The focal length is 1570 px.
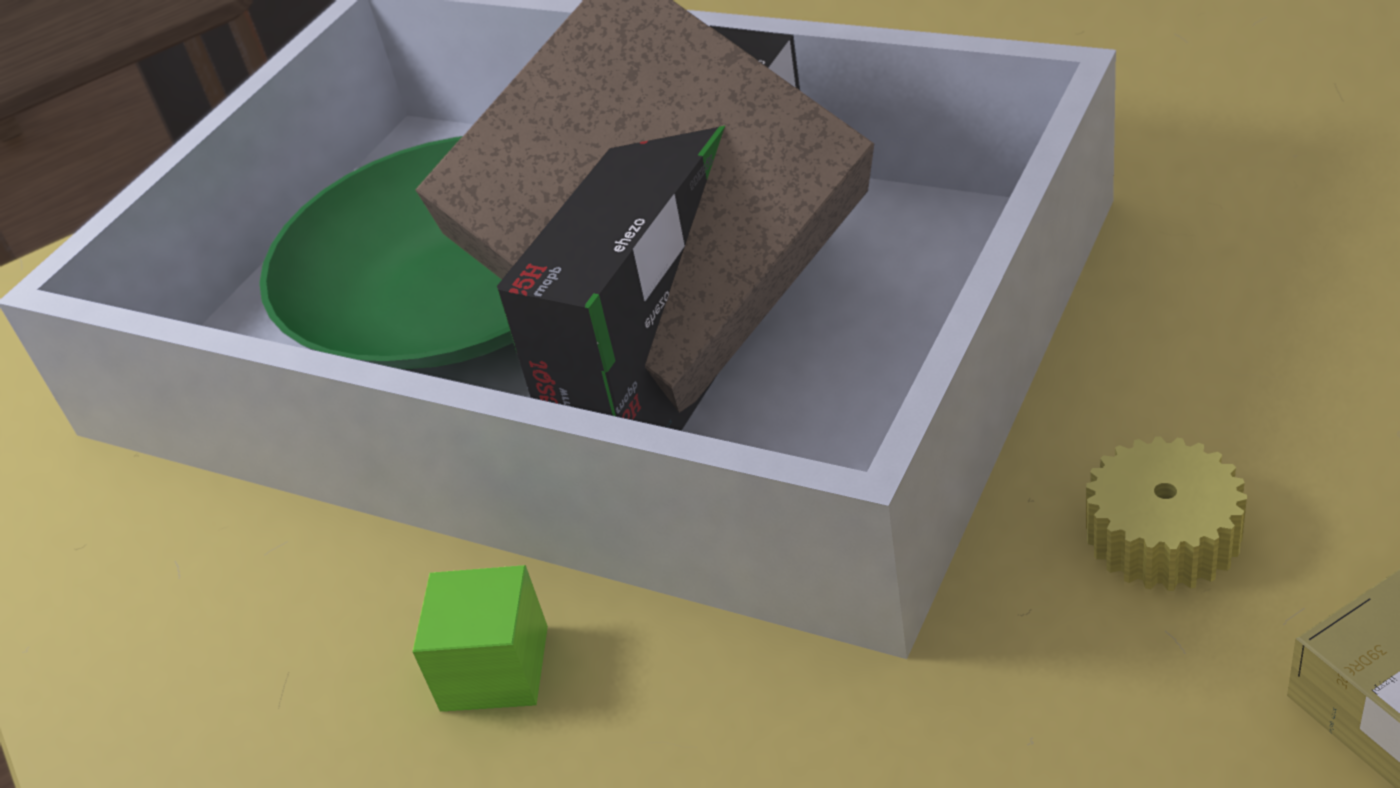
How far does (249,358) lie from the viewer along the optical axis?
1.886 ft

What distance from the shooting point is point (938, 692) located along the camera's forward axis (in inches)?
20.04

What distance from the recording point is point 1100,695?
1.634 ft

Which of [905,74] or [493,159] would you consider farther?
[905,74]

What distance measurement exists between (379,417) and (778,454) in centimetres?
15.6

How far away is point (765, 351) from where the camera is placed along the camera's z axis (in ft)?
2.104

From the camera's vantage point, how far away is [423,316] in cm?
68.9

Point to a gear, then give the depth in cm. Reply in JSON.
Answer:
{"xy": [1165, 513], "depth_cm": 52.1}

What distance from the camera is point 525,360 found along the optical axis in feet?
1.839

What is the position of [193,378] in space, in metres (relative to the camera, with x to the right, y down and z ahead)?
(-0.194, -0.006, 0.601)

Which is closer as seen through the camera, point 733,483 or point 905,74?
point 733,483

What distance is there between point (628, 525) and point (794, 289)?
169 mm

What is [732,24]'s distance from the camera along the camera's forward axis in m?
0.696

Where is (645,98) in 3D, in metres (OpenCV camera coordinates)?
(-0.021, -0.112, 0.596)

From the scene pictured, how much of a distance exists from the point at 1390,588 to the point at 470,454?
0.991 ft

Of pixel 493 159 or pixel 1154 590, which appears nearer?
pixel 1154 590

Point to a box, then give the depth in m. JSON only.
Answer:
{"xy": [646, 95], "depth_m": 0.597}

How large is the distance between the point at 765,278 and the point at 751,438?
0.213 feet

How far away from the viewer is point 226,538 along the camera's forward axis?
24.27 inches
